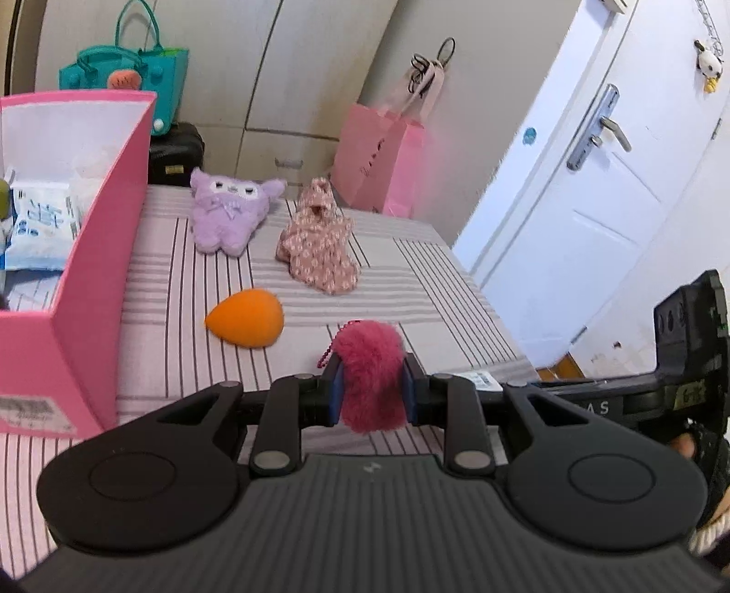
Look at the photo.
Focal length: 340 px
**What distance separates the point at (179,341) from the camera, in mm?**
Approx. 209 mm

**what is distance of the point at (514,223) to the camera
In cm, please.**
Approx. 67.6 cm

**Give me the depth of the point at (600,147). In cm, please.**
Approx. 57.8 cm

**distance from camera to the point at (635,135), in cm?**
Approx. 57.5 cm

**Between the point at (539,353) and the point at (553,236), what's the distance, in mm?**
Approx. 677 mm

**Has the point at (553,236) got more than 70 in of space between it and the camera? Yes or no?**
No

